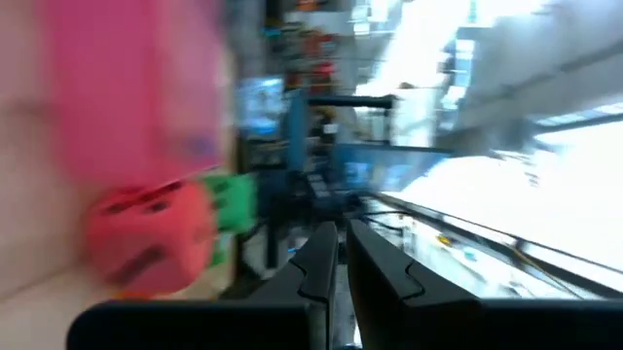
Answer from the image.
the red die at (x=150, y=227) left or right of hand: left
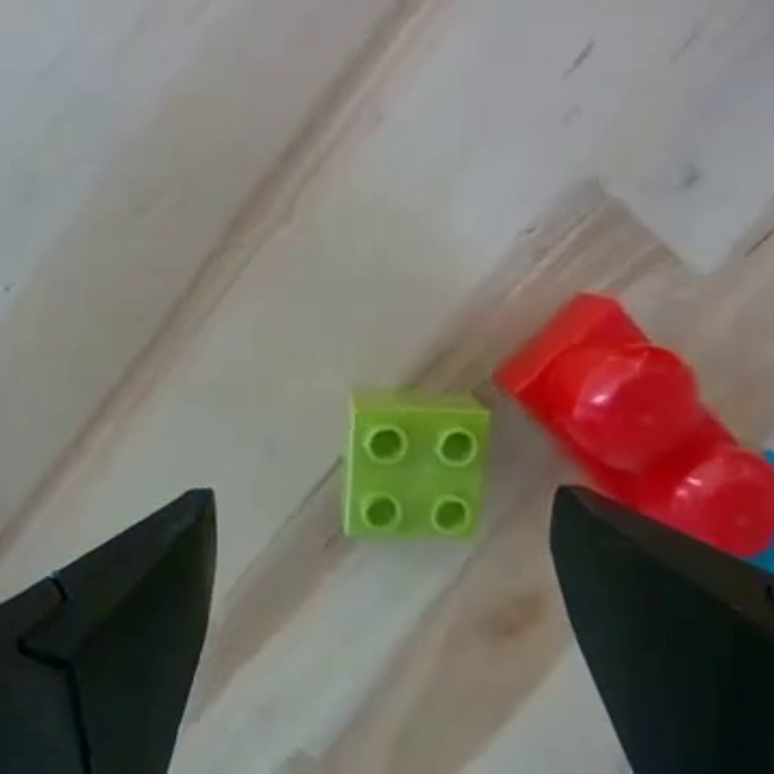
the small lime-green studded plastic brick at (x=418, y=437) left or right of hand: right
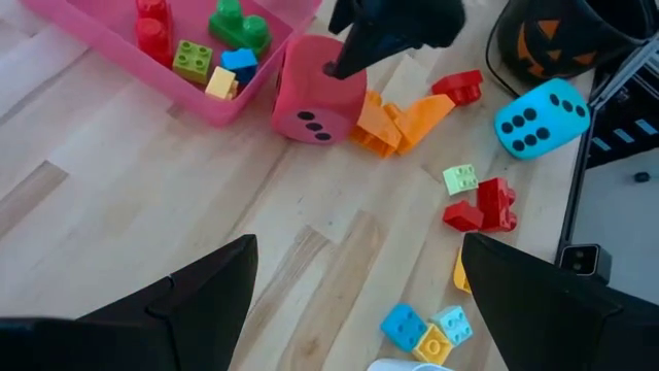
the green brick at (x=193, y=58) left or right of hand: left
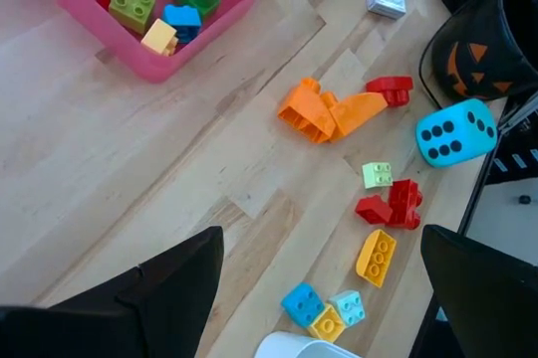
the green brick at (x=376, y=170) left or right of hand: right
